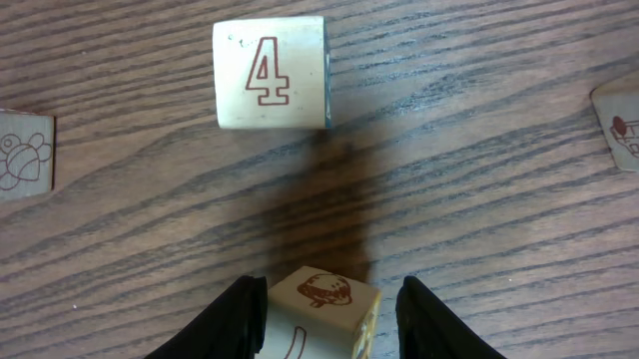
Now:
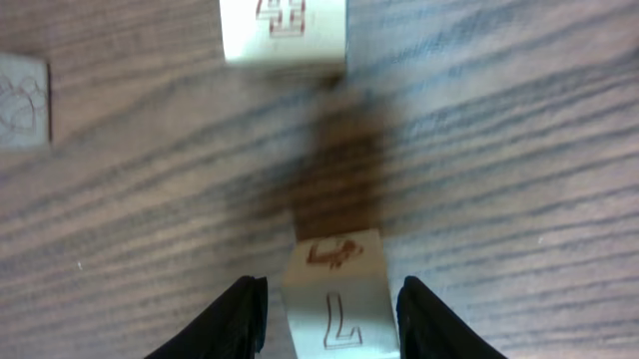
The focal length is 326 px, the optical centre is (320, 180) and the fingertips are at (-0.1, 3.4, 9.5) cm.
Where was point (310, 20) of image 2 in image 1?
[293, 93]
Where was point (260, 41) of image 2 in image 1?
[249, 108]
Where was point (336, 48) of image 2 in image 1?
[317, 117]
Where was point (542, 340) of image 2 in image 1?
out of view
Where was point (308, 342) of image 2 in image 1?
out of view
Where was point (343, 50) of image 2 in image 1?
[323, 117]
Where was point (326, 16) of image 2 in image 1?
[307, 91]
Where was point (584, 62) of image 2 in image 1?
[539, 121]
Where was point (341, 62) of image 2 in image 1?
[322, 126]
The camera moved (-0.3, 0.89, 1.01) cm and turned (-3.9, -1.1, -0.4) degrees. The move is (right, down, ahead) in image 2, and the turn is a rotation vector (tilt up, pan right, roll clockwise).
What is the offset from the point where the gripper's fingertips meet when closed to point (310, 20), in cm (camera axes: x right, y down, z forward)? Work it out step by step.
In image 1: (293, 93)
Lens distortion: small
Corrected for the turn = (293, 93) rotated by (3.9, 1.1, 0.4) degrees = (299, 69)
Shift in y = 69 - 20 = 49 px
Pixels from centre = 69 - 180 = -111 px
Depth = (focal length * move down - pixels from centre * move ahead) / shift = (326 * 0.89 - (-111) * 1.01) / 49 = (290.14 - (-112.11)) / 49 = 402.25 / 49 = 8.2 cm
Right of the camera = (x - centre x) * depth / focal length = (310 - 320) * 8.2 / 326 = -0.3 cm
Down from the camera = (y - centre y) * depth / focal length = (20 - 180) * 8.2 / 326 = -4.0 cm
Offset = (right, down, depth) - fingertips = (-0.3, -4.0, 8.2) - (-0.1, 3.4, 9.5) = (-0.2, -7.4, -1.3) cm
Would closing now pinch that exact spot? no
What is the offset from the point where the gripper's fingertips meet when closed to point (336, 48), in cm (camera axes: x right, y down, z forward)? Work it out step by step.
In image 1: (317, 117)
Lens distortion: small
Corrected for the turn = (317, 117) rotated by (3.9, 1.1, 0.4) degrees = (324, 94)
Shift in y = 94 - 48 = 46 px
Pixels from centre = 94 - 180 = -86 px
Depth = (focal length * move down - pixels from centre * move ahead) / shift = (326 * 0.89 - (-86) * 1.01) / 46 = (290.14 - (-86.86)) / 46 = 377 / 46 = 8.2 cm
Right of the camera = (x - centre x) * depth / focal length = (336 - 320) * 8.2 / 326 = 0.4 cm
Down from the camera = (y - centre y) * depth / focal length = (48 - 180) * 8.2 / 326 = -3.3 cm
Offset = (right, down, depth) - fingertips = (0.4, -3.3, 8.2) - (-0.1, 3.4, 9.5) = (0.5, -6.7, -1.3) cm
Would closing now pinch that exact spot? no
